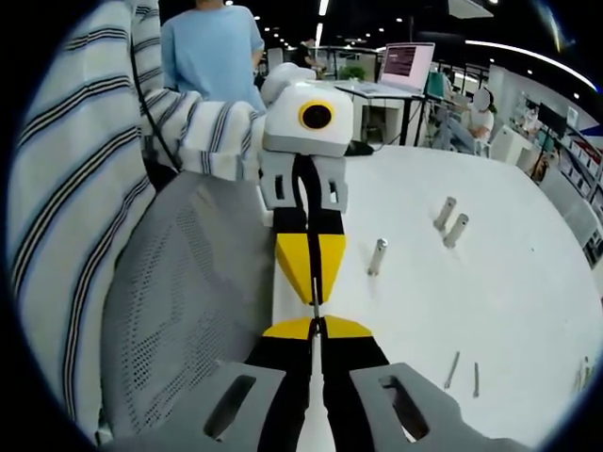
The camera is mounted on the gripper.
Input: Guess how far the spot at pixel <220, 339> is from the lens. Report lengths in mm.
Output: Around 192 mm
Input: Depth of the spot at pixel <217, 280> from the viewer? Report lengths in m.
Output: Around 0.225 m
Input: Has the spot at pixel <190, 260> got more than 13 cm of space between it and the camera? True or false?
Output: True
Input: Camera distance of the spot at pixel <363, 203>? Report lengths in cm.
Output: Around 37.1 cm
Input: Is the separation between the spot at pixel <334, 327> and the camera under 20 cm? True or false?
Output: True
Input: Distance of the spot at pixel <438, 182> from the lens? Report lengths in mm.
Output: Around 426 mm
